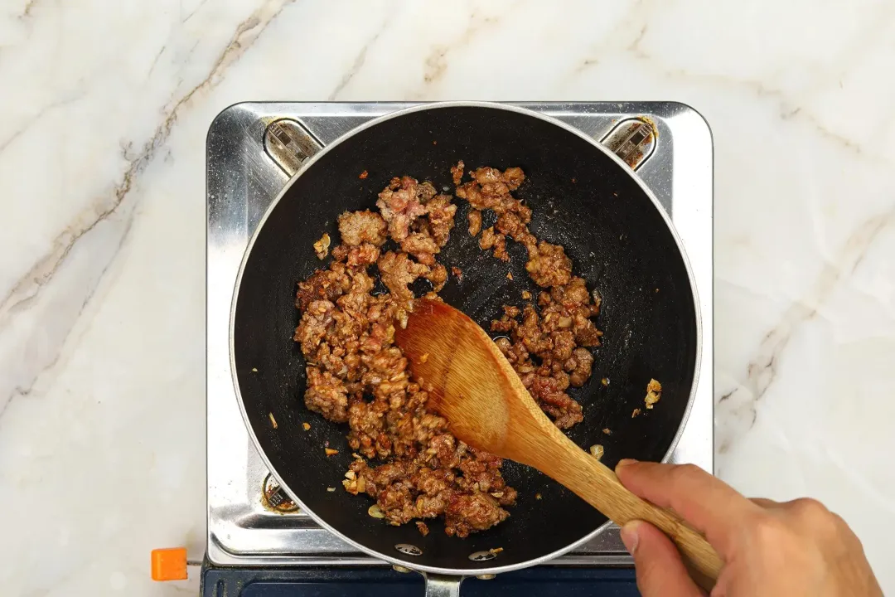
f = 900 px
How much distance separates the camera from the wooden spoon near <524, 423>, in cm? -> 49.0 centimeters or so.
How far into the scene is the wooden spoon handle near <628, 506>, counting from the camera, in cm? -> It's about 44.8 centimeters away.
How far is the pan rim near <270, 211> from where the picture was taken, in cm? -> 48.2 centimeters.
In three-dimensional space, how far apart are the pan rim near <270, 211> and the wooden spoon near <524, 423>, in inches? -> 7.0 inches or so.
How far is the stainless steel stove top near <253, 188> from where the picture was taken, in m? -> Roughly 0.547 meters from the viewpoint.
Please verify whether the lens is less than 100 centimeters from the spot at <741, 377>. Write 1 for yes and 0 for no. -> 1
